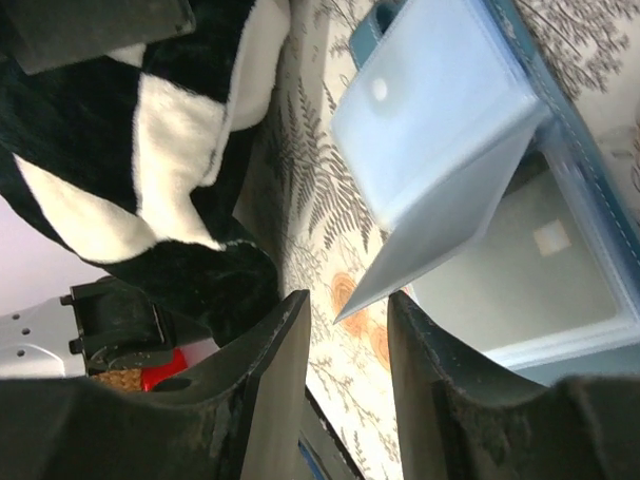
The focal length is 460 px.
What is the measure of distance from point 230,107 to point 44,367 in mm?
303

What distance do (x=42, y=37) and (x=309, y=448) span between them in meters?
0.348

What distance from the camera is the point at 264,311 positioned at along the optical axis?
0.364 m

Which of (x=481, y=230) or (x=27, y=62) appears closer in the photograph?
(x=481, y=230)

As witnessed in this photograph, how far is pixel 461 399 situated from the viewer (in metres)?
0.056

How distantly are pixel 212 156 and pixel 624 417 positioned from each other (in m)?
0.225

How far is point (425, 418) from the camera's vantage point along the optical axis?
0.235 ft

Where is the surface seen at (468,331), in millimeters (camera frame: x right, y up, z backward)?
(60, -37, -179)

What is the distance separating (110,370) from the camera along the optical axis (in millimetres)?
429

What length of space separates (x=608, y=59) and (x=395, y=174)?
0.090 metres

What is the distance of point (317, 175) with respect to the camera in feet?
0.918

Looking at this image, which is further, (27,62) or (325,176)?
(325,176)

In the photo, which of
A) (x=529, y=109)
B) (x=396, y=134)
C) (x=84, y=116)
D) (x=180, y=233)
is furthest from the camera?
(x=180, y=233)

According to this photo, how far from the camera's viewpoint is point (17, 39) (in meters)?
0.151

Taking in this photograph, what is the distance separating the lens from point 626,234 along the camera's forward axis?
0.398ft

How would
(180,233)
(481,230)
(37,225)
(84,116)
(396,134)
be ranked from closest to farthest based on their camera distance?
1. (481,230)
2. (396,134)
3. (84,116)
4. (180,233)
5. (37,225)

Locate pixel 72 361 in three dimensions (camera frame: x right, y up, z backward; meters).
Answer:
(-0.211, -0.104, -0.401)

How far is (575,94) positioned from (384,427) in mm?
212

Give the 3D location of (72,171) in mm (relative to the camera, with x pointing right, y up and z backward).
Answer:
(-129, 36, -245)

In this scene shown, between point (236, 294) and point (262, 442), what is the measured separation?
11.01 inches

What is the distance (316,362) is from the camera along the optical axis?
0.337m

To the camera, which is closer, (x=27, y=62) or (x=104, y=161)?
(x=27, y=62)

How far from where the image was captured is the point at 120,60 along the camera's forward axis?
8.88 inches
